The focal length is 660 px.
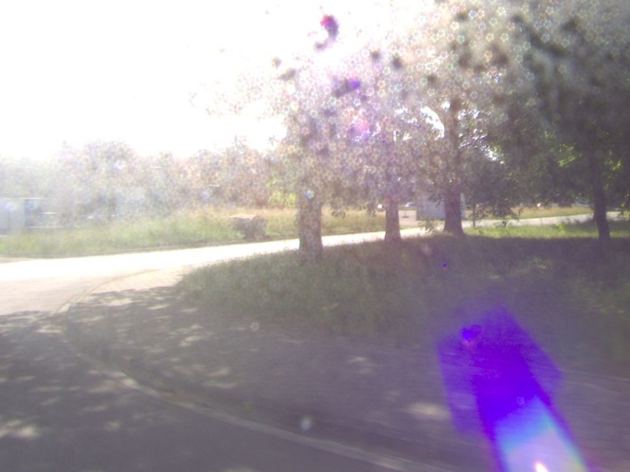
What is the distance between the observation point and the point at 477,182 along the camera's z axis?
2321 cm

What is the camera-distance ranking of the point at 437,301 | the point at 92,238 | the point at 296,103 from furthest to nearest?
the point at 92,238 → the point at 296,103 → the point at 437,301

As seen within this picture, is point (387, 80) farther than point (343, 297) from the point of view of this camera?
Yes

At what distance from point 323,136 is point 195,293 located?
222 inches

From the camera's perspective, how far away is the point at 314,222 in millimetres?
14723

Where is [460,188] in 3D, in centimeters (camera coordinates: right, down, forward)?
(517, -159, 2284)

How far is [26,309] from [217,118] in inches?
245

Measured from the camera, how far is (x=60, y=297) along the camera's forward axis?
12.2 meters

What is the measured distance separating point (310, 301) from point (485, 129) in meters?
14.5

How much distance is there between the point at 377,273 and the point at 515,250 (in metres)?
6.47

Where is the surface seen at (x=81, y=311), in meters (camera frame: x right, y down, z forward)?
(-3.11, 0.97, 9.50)

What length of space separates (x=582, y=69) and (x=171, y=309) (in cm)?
966

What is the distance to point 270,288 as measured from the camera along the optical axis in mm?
9173

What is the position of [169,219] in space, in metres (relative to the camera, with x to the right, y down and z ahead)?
(-6.39, -0.75, 30.51)

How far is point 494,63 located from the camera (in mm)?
9880

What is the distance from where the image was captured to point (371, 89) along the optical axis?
9.83 m

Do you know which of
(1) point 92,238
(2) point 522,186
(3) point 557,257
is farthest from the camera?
(1) point 92,238

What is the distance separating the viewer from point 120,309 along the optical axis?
9.57 metres

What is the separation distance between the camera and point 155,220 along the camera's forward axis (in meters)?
31.3

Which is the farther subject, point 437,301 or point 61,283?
point 61,283

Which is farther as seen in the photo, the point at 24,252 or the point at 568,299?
the point at 24,252

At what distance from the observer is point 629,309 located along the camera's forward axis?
745 centimetres

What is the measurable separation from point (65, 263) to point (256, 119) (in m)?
7.61
